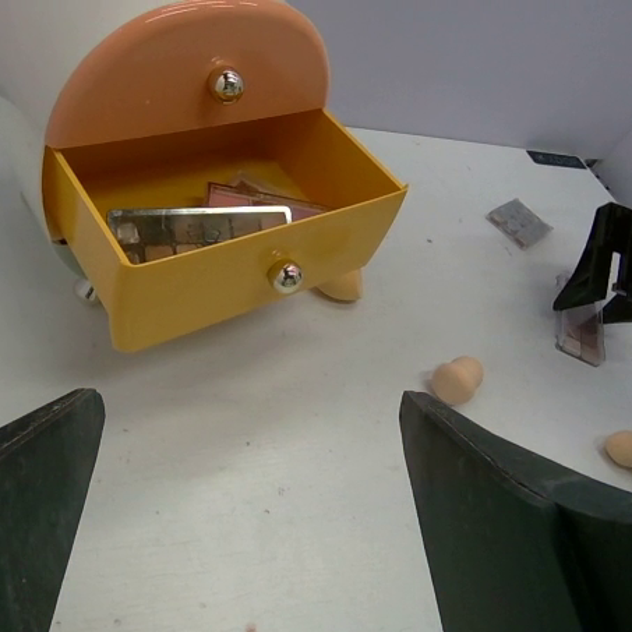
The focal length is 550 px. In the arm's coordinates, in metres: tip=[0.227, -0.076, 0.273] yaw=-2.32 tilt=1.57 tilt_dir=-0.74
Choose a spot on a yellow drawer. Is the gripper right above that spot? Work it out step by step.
Yellow drawer: pixel (156, 300)
Going straight down, the gripper lands at: (147, 619)
Gap right in the picture: about -0.030 m
Gap up in the picture: about 0.138 m
Picture right, in the arm's axes = (cos(yaw), sin(yaw)) = (cos(-2.32), sin(-2.32)) = (-0.681, -0.732)
Picture up, in the arm's axes = (-sin(yaw), cos(yaw)) = (0.732, -0.681)
Move = gap right * picture right + gap up * picture up = -0.030 * (-0.681, -0.732) + 0.138 * (0.732, -0.681) = (0.121, -0.072) m
Goal = tip + move = (0.227, -0.076) + (0.121, -0.072) = (0.348, -0.148) m
Length of the move = sqrt(0.121^2 + (-0.072)^2) = 0.141 m
Lined up (within 0.02 m)? 0.141 >= 0.02, so no
